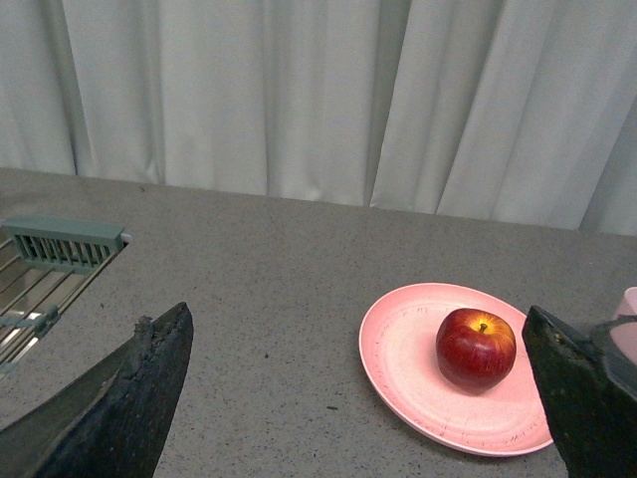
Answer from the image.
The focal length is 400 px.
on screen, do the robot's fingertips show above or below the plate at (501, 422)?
above
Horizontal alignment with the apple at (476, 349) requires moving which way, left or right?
right
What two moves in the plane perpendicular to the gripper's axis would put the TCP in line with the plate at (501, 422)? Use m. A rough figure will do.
right by 0.17 m, down by 0.28 m
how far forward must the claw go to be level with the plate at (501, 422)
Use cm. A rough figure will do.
roughly 17 cm
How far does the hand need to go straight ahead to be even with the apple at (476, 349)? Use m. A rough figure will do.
roughly 0.20 m
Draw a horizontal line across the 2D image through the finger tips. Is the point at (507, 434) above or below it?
below
